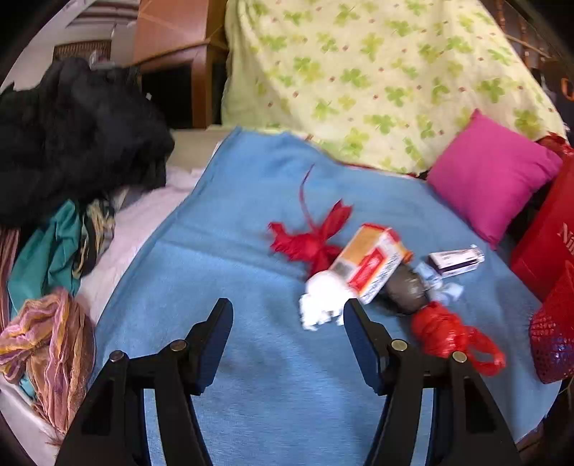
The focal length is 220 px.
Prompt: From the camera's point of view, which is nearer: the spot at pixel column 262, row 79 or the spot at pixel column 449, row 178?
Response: The spot at pixel column 449, row 178

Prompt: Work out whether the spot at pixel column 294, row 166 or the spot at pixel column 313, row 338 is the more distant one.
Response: The spot at pixel column 294, row 166

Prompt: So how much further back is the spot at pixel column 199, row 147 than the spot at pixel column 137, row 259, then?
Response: 29.6cm

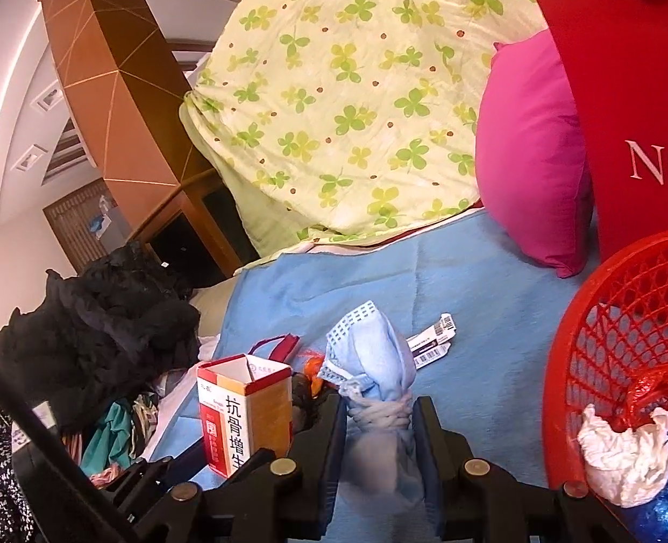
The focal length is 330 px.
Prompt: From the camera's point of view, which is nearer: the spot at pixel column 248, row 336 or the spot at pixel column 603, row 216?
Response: The spot at pixel column 603, row 216

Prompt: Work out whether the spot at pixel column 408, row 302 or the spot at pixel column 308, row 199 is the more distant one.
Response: The spot at pixel column 308, row 199

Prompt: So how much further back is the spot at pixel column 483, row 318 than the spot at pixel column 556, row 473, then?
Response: 28.2cm

